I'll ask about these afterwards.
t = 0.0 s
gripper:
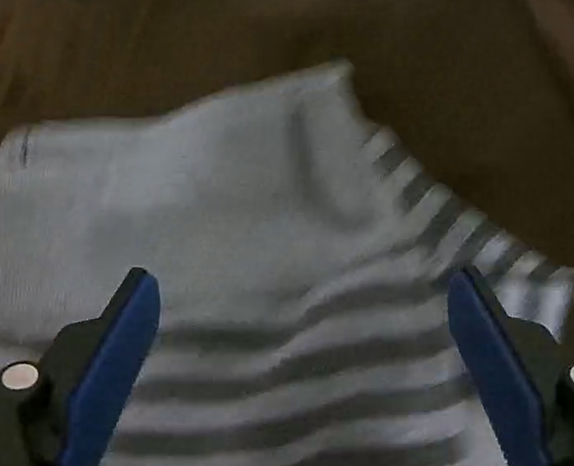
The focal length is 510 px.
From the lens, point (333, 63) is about 27 centimetres away.
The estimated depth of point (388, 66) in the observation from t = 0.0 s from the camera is 26 centimetres.
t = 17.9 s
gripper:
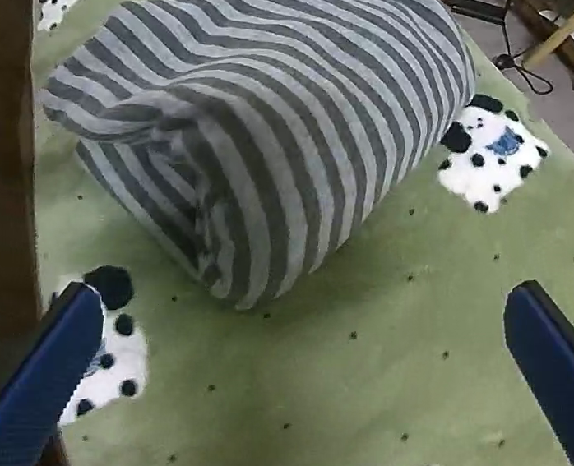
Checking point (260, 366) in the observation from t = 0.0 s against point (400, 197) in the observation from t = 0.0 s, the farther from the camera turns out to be point (400, 197) in the observation from t = 0.0 s.
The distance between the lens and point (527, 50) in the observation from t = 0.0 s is 25 centimetres.
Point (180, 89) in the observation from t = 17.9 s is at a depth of 22 centimetres.
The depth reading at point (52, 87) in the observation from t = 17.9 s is 27 centimetres.
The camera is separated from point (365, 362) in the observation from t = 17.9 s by 26 centimetres.
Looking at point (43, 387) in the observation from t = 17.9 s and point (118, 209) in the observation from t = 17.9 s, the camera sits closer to point (43, 387) in the observation from t = 17.9 s.
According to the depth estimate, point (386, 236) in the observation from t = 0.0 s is 19 centimetres from the camera.
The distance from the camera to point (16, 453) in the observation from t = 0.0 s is 6 centimetres.
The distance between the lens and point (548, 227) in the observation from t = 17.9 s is 30 centimetres.
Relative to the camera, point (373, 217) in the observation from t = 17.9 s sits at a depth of 30 centimetres.
